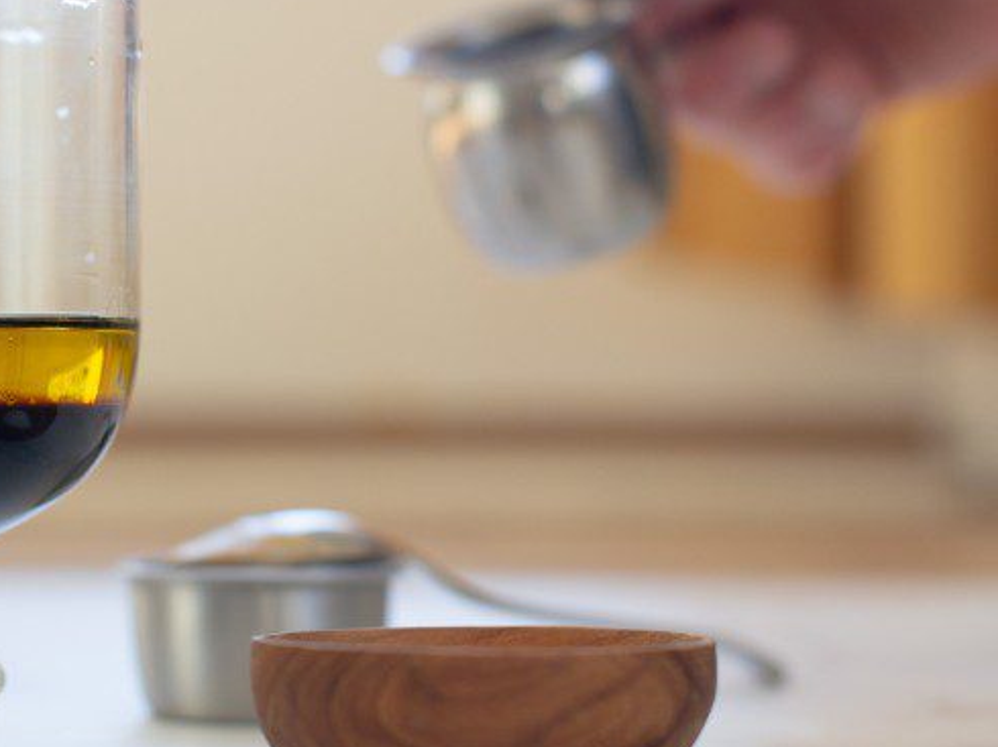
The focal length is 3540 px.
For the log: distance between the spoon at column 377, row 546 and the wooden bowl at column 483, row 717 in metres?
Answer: 0.148m
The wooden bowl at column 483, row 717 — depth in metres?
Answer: 0.497m
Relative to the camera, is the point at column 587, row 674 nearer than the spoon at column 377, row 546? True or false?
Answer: True
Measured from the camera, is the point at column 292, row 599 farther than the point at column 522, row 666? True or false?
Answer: True
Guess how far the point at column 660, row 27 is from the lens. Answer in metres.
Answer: 0.953m
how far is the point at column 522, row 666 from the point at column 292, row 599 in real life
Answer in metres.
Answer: 0.132m
